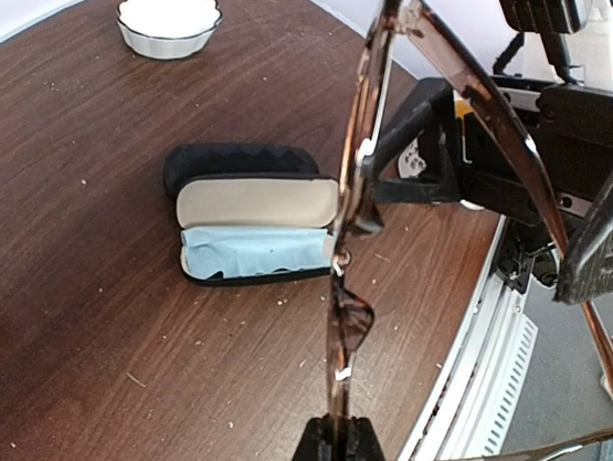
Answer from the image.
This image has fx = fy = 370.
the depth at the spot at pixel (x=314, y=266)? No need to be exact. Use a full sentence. The distance between the camera and the spot at pixel (x=314, y=266) comes out to 34 cm.
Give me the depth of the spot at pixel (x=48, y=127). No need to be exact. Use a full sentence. Judging by eye, the spot at pixel (x=48, y=127) is 33 cm from the camera.
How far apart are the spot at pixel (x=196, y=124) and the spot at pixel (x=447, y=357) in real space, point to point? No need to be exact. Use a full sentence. Going straight from the spot at pixel (x=196, y=124) to the spot at pixel (x=447, y=357) covers 39 cm.
